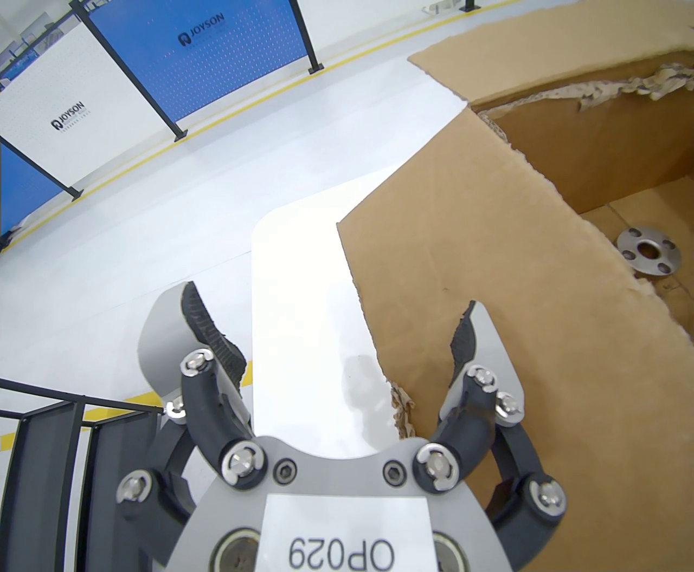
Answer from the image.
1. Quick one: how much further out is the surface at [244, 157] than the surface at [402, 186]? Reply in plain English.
The distance from the camera to the surface at [244, 157] minus the distance to the surface at [402, 186] comes out to 1.676 m.
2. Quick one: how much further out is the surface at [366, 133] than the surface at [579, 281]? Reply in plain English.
The distance from the camera to the surface at [366, 133] minus the distance to the surface at [579, 281] comes out to 1.457 m.
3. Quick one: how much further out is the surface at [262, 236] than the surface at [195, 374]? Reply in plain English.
The distance from the camera to the surface at [262, 236] minus the distance to the surface at [195, 374] comes out to 0.312 m.
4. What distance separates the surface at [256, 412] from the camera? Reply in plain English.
The surface at [256, 412] lies at roughly 0.270 m from the camera.
